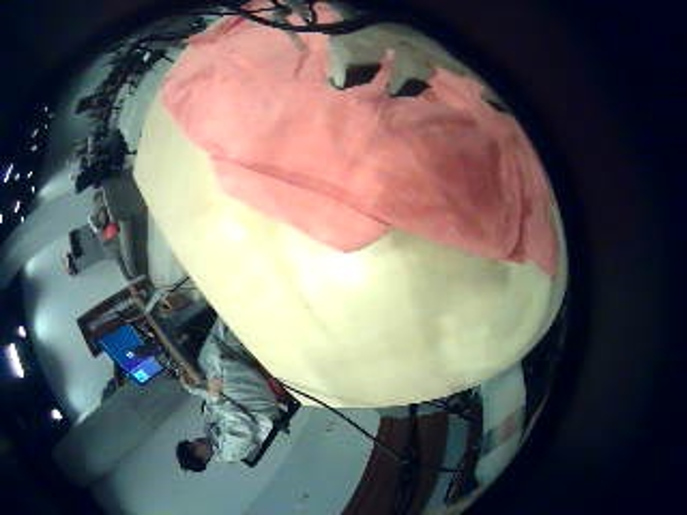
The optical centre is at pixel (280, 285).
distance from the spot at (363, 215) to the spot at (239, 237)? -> 14.9 cm.
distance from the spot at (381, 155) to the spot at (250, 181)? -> 9.9 cm.
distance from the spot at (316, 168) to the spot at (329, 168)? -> 0.9 cm.
